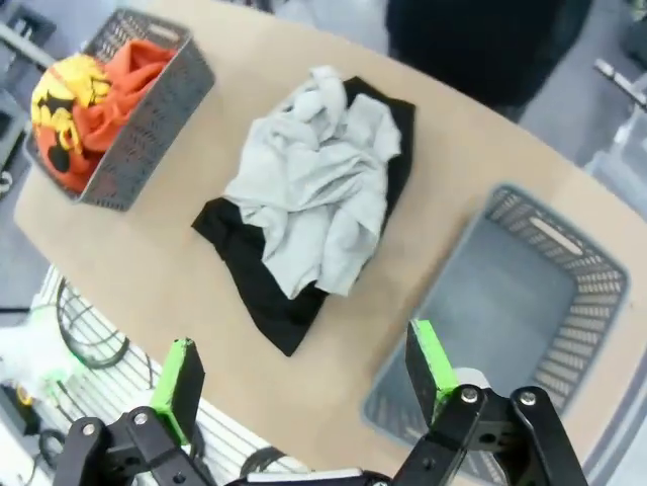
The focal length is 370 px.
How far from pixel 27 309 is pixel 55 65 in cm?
94.3

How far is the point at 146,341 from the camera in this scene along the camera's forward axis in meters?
0.532

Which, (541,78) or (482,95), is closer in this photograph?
(541,78)

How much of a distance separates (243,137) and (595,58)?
1.850m

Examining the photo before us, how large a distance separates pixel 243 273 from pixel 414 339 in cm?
39.2

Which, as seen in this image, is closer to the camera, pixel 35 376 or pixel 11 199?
pixel 35 376

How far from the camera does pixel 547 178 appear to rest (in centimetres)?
47.3

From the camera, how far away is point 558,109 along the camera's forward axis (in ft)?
4.285

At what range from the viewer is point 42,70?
1.734 metres

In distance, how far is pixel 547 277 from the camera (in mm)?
457

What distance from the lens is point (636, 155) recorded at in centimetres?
117.3

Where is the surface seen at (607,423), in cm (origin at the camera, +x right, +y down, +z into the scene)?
(45.2, 27.5, 41.7)

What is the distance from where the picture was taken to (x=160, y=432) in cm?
8.4

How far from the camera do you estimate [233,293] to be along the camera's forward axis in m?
0.519

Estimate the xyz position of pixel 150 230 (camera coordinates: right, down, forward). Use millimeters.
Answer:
(-281, -35, 547)

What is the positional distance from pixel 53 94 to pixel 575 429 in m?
0.883

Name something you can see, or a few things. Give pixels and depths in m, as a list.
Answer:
- sweatshirt (314, 187): 0.445 m

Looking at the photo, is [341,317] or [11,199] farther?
[11,199]
